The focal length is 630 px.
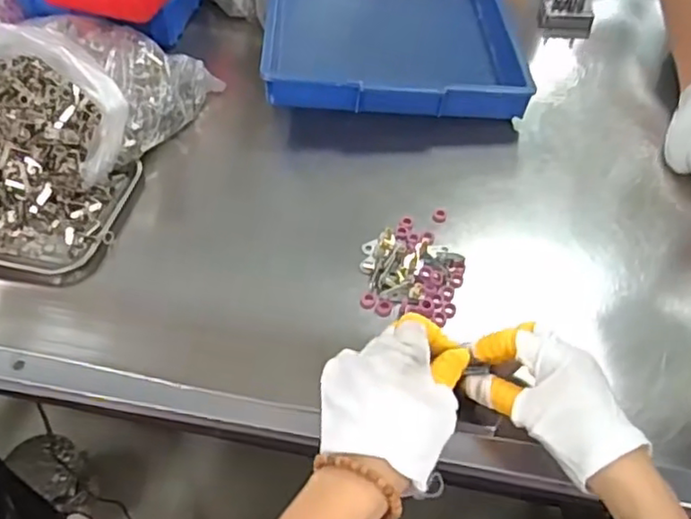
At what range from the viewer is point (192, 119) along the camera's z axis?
68.7cm

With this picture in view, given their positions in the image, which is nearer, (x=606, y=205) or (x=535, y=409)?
(x=535, y=409)

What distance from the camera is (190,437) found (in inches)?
50.44

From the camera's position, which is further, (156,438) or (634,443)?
(156,438)

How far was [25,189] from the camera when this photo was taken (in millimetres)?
590

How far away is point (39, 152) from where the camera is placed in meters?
0.603

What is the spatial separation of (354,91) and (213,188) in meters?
0.174

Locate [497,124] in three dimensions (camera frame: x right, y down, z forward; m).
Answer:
(0.169, -0.150, 0.693)

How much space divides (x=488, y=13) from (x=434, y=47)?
4.36 inches

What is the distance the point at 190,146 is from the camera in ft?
2.237

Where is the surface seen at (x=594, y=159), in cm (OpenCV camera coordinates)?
(26.3, -10.6, 65.4)

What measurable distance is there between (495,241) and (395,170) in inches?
5.16

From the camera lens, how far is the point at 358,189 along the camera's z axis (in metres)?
0.642

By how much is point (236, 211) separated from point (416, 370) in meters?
0.314

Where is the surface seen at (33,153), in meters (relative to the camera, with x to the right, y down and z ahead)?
(-0.289, -0.099, 0.601)

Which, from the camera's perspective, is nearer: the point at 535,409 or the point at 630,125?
the point at 535,409

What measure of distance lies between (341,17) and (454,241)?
0.381m

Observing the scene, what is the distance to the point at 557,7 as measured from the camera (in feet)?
2.693

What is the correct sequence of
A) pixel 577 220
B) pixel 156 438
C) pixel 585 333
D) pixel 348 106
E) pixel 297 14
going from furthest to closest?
pixel 156 438, pixel 297 14, pixel 348 106, pixel 577 220, pixel 585 333

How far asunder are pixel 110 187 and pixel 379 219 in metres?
0.258

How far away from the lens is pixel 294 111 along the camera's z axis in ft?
2.265

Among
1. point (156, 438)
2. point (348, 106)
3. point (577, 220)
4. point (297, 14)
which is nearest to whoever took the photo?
point (577, 220)

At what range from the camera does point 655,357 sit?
508 mm
